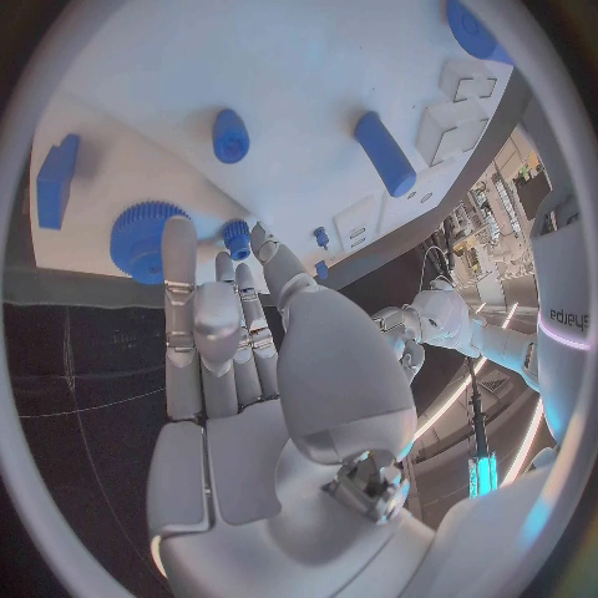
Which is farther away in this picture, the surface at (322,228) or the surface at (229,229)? the surface at (322,228)
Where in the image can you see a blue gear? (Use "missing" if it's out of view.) (147,241)
